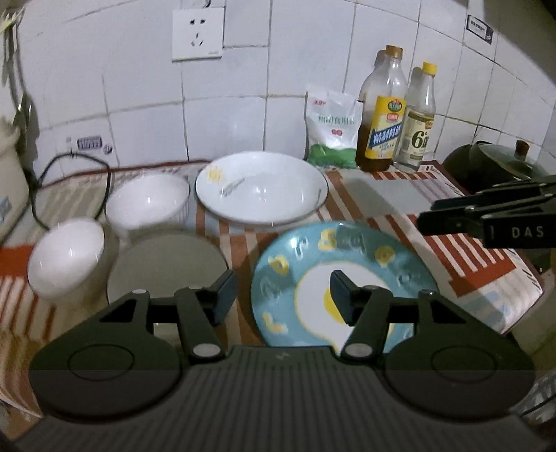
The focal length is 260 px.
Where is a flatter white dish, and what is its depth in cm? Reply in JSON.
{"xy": [257, 187], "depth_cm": 42.7}
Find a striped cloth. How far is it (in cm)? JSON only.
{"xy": [493, 284], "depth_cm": 28.2}
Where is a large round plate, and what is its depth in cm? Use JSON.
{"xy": [294, 308], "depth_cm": 24.1}
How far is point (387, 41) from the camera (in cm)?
39.3
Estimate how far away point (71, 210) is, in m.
0.344
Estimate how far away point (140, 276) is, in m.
0.229
